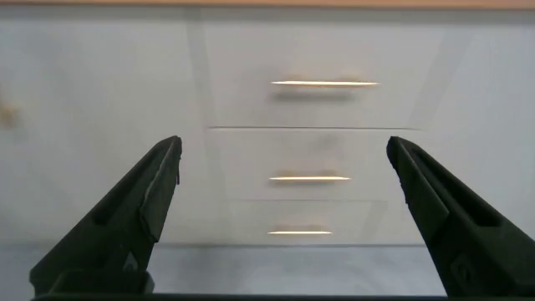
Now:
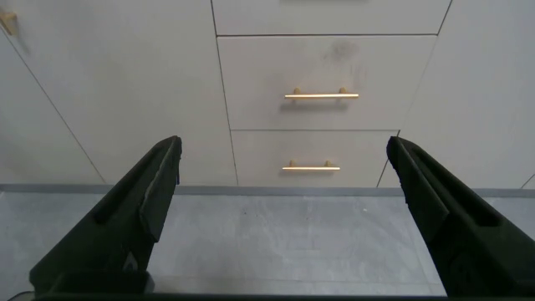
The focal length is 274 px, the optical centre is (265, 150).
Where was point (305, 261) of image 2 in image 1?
out of view
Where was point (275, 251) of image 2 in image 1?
out of view
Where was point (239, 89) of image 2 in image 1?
[227, 181]
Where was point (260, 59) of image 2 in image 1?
[247, 159]
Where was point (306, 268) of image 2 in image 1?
out of view
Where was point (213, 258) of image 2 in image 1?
out of view
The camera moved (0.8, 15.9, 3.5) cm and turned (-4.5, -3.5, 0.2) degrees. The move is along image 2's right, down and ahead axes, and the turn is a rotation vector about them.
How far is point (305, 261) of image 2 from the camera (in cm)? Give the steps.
In image 1: out of view, so can't triangulate
Depth ≈ 73.7 cm
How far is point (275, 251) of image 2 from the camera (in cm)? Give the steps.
In image 1: out of view, so can't triangulate
Depth ≈ 75.7 cm
